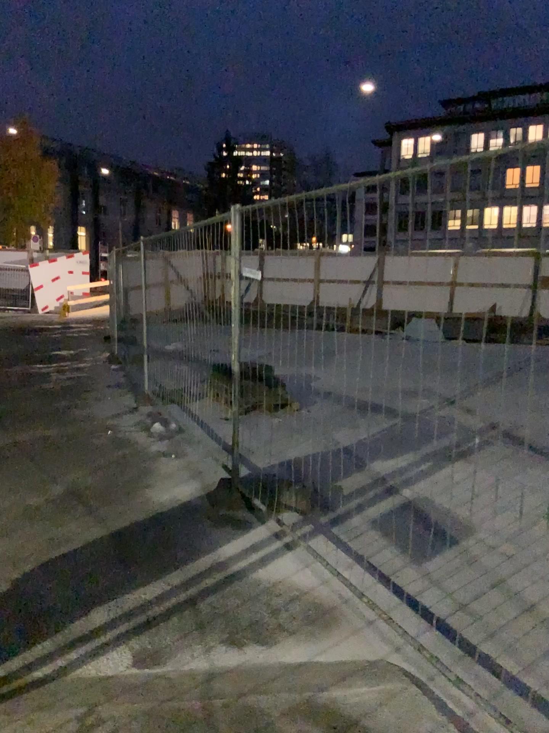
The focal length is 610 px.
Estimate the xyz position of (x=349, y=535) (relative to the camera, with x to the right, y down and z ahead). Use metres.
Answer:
(0.44, 1.04, 3.58)

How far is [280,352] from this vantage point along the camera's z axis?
134 inches

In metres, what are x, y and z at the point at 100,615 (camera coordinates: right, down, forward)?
(-0.78, 1.16, 2.74)

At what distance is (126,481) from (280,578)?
174 cm

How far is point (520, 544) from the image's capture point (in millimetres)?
3475

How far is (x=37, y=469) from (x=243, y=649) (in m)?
2.75

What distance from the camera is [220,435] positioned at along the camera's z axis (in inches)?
175

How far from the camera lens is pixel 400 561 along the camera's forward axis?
332cm

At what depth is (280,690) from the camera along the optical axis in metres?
2.23

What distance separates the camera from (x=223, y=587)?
300 cm

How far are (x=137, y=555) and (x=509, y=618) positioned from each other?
190 centimetres

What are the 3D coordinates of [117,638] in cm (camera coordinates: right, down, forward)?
(-66, 118, 257)

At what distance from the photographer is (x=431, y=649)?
2.47 meters

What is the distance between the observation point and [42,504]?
4004mm

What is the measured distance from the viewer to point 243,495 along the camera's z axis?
13.1 feet

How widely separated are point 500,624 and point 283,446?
1.37 meters

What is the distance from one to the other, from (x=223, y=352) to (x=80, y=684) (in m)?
2.65
